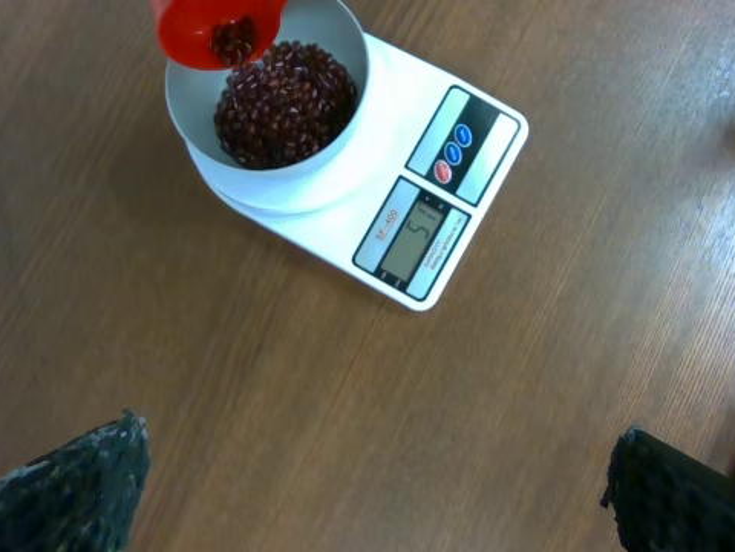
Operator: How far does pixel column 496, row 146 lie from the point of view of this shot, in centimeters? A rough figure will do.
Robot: 34 cm, roughly.
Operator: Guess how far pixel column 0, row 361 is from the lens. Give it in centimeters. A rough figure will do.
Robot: Close to 37 cm.
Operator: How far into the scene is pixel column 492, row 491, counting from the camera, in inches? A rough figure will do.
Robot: Estimated at 13 in.
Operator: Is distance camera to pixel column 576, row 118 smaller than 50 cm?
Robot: Yes.
